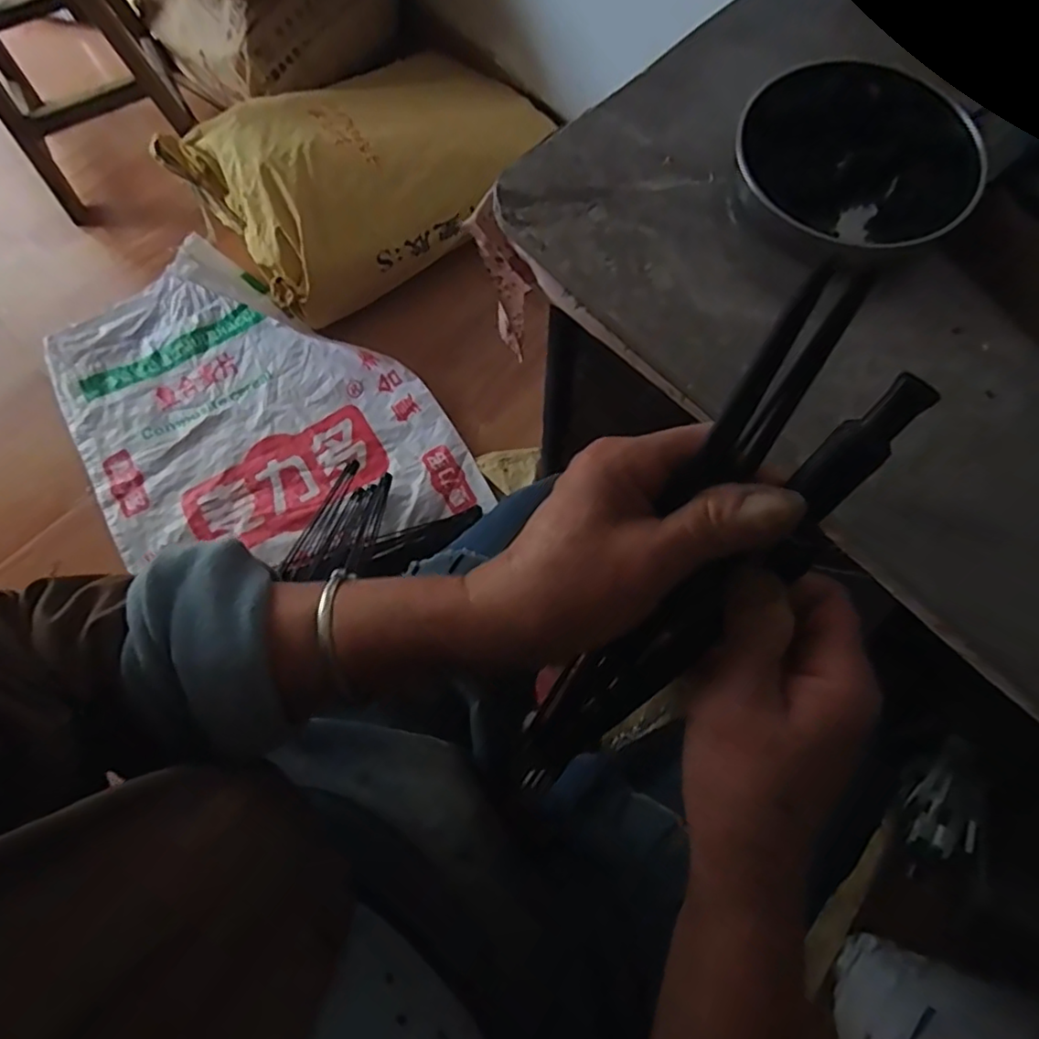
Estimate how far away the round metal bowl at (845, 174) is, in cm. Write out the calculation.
Edges: (736, 162), (987, 162)
True size ≈ 15.0 cm
Size in the image = 987 − 736 = 251 px
Focal length ≈ 620 px
Distance = focal length × true size / size in the image = 620 × 15.0 / 251 = 37.1 cm
